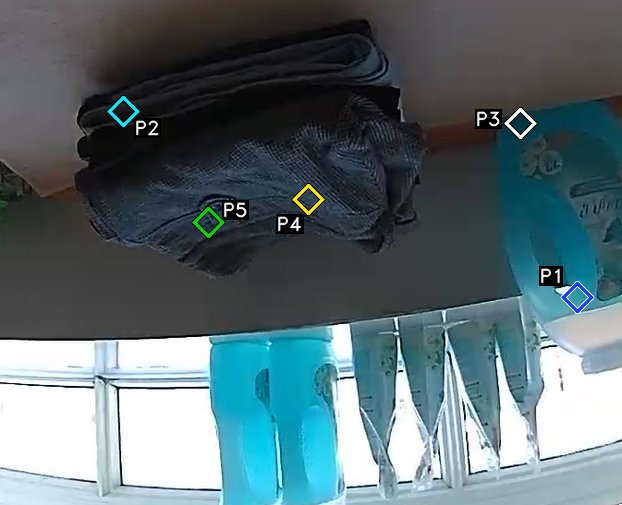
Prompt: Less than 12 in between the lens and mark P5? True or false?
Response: false

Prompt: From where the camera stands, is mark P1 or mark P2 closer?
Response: mark P2

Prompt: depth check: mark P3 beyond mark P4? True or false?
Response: true

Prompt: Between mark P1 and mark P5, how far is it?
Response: 14.3 in

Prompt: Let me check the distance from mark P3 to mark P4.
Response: 10.6 in

